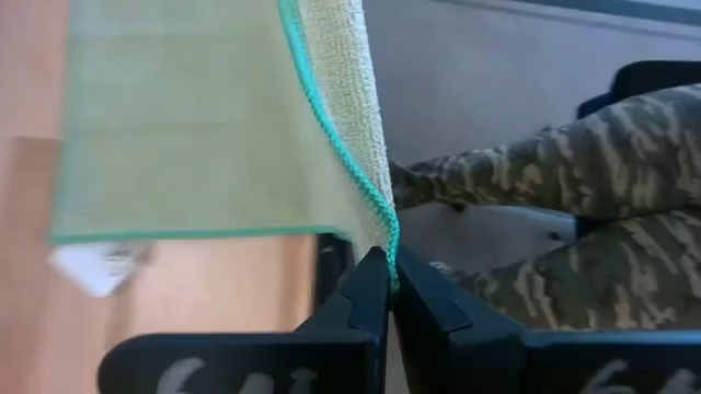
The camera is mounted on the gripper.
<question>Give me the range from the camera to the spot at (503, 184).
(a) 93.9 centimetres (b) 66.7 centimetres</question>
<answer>(b) 66.7 centimetres</answer>
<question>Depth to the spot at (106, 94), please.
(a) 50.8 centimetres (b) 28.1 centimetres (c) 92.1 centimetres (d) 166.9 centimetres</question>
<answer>(b) 28.1 centimetres</answer>
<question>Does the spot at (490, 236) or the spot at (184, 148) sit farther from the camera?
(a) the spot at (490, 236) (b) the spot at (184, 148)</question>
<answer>(a) the spot at (490, 236)</answer>
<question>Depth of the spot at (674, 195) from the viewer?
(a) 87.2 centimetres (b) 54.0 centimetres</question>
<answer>(b) 54.0 centimetres</answer>
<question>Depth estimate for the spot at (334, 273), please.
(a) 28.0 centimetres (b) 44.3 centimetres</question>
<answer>(a) 28.0 centimetres</answer>
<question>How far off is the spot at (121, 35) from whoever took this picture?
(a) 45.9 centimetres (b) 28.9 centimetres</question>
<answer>(b) 28.9 centimetres</answer>
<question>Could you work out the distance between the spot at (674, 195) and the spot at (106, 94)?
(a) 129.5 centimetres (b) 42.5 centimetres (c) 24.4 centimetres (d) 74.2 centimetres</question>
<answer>(d) 74.2 centimetres</answer>
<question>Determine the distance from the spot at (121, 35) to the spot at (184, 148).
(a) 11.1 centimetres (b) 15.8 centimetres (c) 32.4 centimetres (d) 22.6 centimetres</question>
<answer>(a) 11.1 centimetres</answer>
